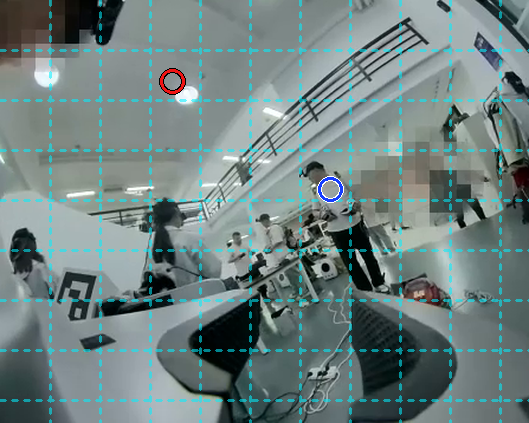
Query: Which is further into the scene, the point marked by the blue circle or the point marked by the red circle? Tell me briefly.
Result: The point marked by the red circle, by depth.
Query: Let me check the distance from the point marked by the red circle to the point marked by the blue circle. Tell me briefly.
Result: I get 16.5 feet.
